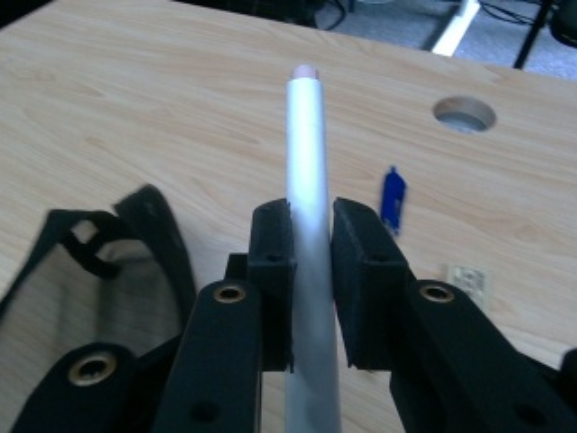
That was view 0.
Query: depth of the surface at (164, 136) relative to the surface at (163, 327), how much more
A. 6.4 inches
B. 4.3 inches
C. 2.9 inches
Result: B. 4.3 inches
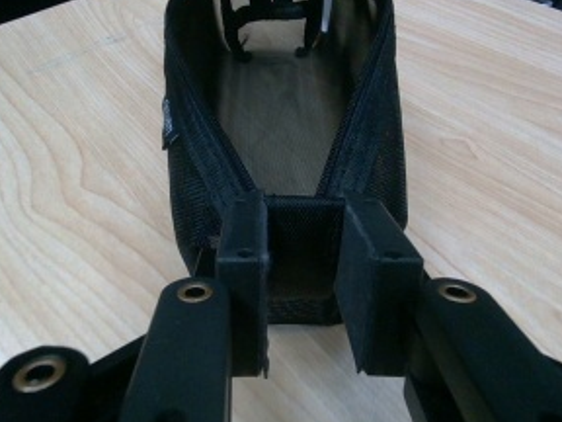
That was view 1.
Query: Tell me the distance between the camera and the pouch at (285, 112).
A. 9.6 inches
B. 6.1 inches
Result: A. 9.6 inches
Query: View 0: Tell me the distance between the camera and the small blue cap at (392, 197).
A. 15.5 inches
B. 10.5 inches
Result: B. 10.5 inches
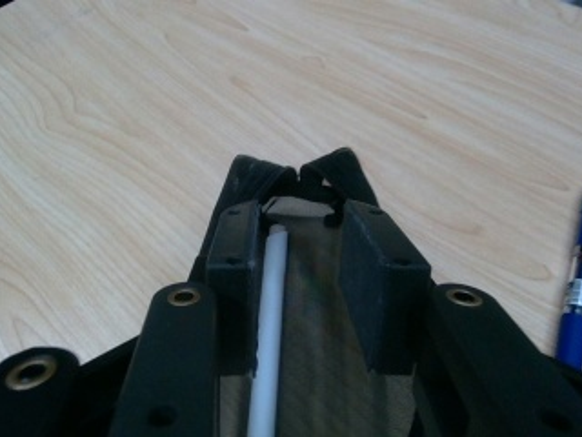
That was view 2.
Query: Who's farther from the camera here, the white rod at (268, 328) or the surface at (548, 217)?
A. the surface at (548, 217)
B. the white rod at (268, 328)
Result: A. the surface at (548, 217)
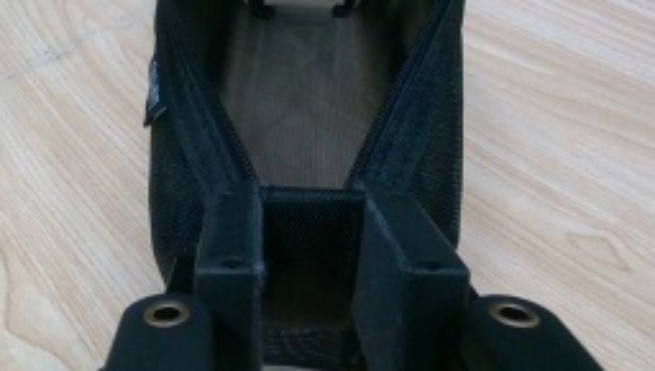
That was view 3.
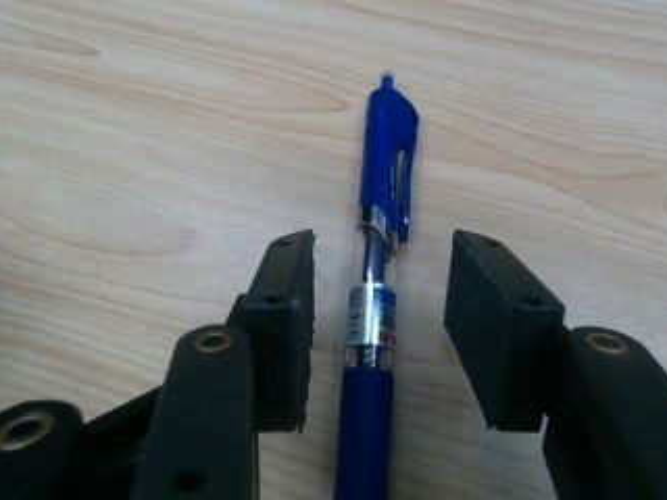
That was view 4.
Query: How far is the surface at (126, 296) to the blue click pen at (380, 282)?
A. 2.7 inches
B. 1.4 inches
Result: A. 2.7 inches
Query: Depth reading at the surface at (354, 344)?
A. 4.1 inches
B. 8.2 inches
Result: A. 4.1 inches
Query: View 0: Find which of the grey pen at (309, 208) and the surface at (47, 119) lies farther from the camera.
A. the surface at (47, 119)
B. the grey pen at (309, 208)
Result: A. the surface at (47, 119)
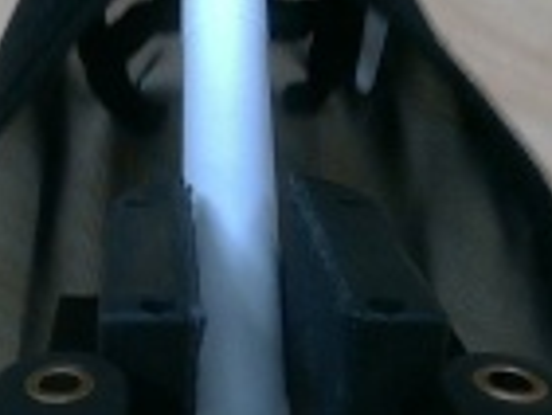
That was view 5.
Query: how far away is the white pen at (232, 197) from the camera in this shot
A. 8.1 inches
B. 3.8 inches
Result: B. 3.8 inches
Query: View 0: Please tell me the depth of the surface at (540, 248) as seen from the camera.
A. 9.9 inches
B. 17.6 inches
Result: A. 9.9 inches
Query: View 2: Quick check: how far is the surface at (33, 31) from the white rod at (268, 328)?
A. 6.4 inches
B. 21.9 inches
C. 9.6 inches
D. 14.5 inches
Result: D. 14.5 inches
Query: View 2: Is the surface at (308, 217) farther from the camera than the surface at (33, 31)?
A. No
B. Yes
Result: A. No
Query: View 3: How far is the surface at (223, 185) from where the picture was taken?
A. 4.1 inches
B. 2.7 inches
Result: A. 4.1 inches
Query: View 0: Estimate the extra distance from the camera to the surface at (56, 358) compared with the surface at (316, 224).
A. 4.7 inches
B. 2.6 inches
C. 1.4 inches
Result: A. 4.7 inches
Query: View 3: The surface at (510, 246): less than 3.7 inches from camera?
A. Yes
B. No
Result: B. No
